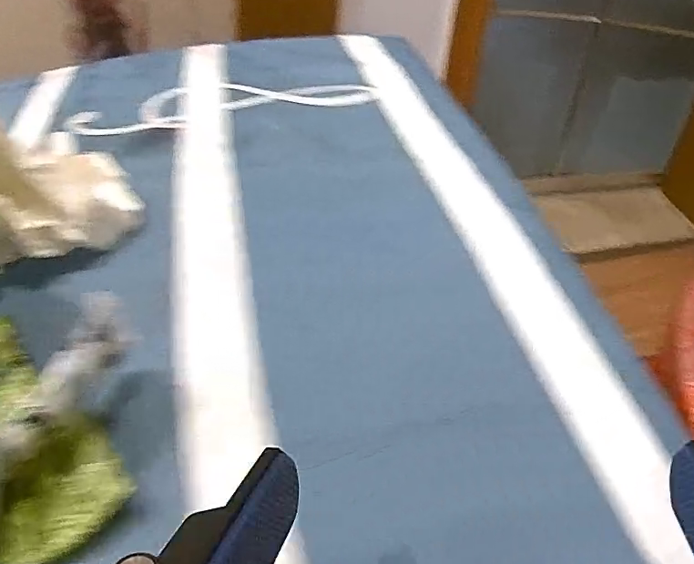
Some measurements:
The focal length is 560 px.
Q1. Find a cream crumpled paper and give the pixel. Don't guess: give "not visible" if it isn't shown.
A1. [51, 186]

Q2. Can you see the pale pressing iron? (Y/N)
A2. N

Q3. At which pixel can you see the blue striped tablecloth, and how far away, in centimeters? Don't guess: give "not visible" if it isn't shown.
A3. [342, 349], 21 centimetres

